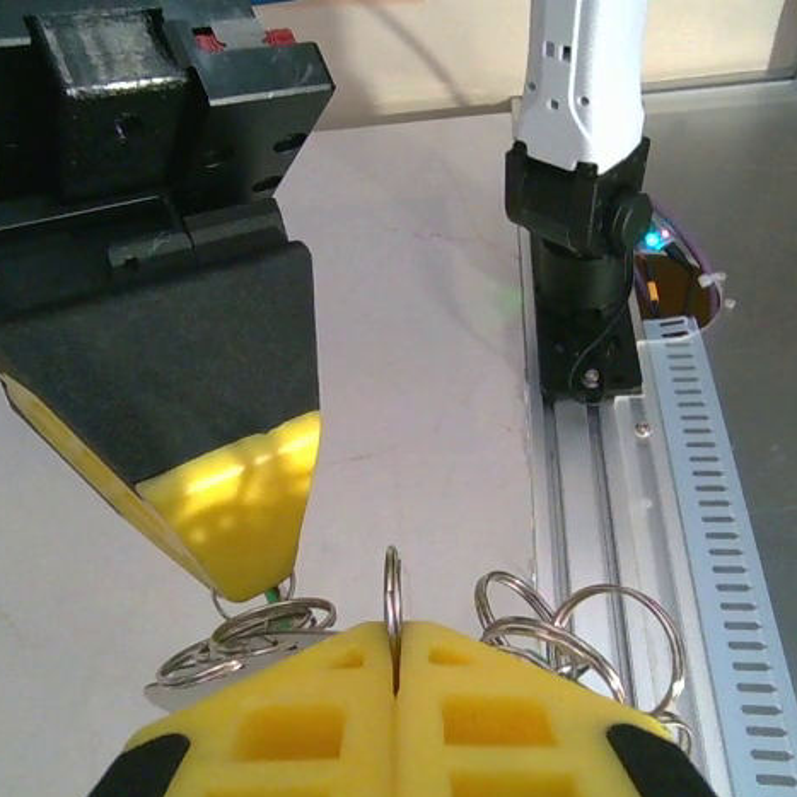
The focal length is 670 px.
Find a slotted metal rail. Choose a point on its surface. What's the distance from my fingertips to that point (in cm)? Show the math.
Where the fingertips would meet: at (399, 658), depth ≈ 9.4 cm
Slotted metal rail: at (697, 511), depth ≈ 41.2 cm
Ahead = object depth - fingertip depth = 41.2 - 9.4 = 31.8 cm
Right of the fingertips ≈ 18.9 cm
Down from the fingertips ≈ 2.8 cm
Distance = sqrt(ahead^2 + right^2 + down^2) = sqrt(31.8^2 + 18.9^2 + 2.8^2) = 37.1 cm
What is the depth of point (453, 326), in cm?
53.7
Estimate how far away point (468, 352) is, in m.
0.518
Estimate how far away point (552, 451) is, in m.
0.455
